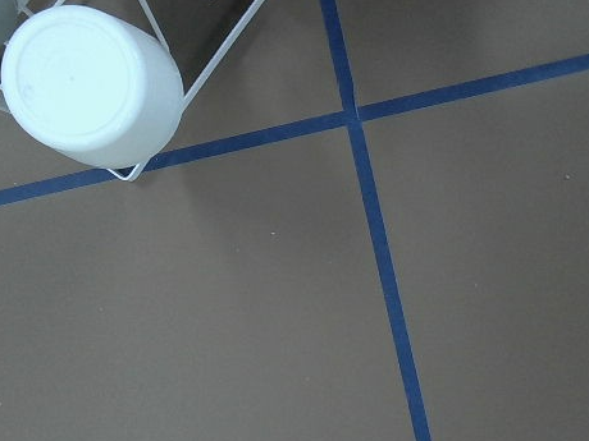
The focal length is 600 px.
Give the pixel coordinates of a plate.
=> This image doesn't seem to have a plate in it.
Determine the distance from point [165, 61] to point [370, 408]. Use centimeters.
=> About 25.7cm apart.
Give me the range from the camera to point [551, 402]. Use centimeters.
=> 39.2cm from the camera.
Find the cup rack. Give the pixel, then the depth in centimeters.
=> [231, 42], 38.8cm
